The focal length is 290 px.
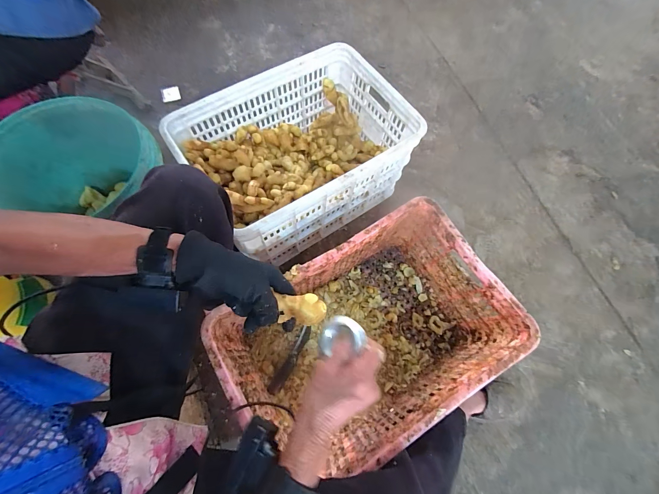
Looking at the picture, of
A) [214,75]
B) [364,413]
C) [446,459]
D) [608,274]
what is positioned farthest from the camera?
[214,75]

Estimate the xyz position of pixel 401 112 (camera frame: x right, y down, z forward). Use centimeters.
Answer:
(17.8, -33.0, 70.9)

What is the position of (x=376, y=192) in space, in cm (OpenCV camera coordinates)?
(13.5, -15.7, 83.6)

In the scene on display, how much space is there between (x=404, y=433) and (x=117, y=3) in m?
1.81

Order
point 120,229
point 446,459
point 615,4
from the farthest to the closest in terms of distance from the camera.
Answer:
point 615,4, point 446,459, point 120,229

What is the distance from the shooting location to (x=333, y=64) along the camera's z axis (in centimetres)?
77.9

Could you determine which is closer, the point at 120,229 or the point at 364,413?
the point at 120,229

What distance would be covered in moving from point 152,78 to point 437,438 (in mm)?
1403

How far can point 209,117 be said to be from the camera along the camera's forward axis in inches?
27.55

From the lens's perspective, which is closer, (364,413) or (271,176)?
(364,413)

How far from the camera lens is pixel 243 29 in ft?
3.70

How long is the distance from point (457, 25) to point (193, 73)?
109.9 cm

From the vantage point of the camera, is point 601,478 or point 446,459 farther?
point 601,478

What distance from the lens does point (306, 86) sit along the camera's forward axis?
800mm

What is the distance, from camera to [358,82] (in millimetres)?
782

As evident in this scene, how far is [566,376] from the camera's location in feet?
2.49

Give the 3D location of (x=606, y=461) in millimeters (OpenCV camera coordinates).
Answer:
(666, 515, 693)

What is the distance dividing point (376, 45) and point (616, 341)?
4.079ft

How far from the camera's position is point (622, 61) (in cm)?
115.1

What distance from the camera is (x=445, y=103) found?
1042 mm

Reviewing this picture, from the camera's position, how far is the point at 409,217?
0.68 metres

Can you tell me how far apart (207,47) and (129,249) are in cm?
111.1

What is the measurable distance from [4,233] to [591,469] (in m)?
1.15
